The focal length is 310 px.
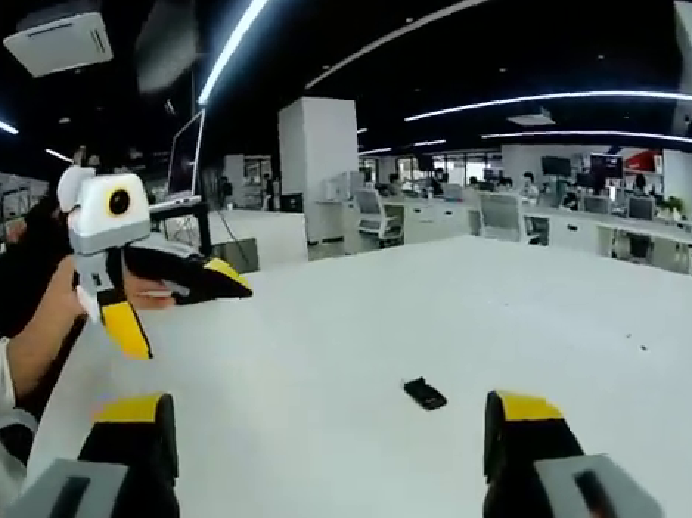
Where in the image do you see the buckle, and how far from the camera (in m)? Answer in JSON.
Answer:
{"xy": [424, 393], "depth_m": 0.255}

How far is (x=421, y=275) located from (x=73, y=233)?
0.589m

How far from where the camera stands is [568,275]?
55.9cm

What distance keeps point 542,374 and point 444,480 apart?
0.553 feet

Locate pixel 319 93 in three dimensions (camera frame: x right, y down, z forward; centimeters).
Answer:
(-44.1, -289.1, 488.8)

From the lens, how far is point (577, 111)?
377.3 centimetres

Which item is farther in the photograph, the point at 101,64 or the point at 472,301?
the point at 101,64

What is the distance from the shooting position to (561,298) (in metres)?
0.439

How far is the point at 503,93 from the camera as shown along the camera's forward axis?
161.25 inches

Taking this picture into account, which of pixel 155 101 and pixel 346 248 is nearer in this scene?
pixel 155 101

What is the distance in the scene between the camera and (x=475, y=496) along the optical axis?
0.140 m

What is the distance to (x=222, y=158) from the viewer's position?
511.2cm

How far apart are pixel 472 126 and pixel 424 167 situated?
127.3 cm

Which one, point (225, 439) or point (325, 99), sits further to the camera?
point (325, 99)

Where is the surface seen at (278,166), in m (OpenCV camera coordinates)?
(-1.231, -1.706, 5.431)

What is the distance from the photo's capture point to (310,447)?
0.198 meters

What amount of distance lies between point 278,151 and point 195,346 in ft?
18.449

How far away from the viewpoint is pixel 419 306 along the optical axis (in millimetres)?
466
